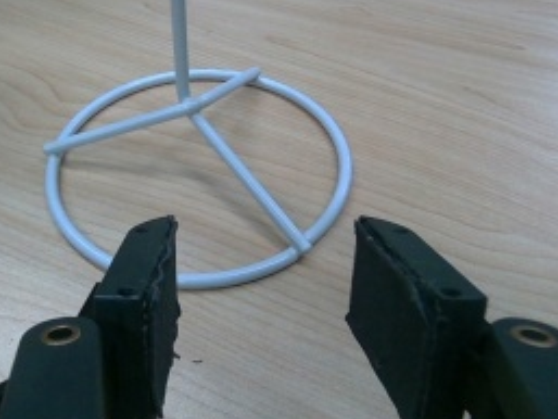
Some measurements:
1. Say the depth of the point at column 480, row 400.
Somewhere near 0.073 metres.
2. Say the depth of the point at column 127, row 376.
Somewhere near 0.072 metres.
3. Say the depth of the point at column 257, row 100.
Somewhere near 0.247 metres.
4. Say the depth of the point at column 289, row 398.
Somewhere near 0.148 metres.
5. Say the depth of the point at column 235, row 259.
Somewhere near 0.181 metres.
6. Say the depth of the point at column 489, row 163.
Somewhere near 0.227 metres.
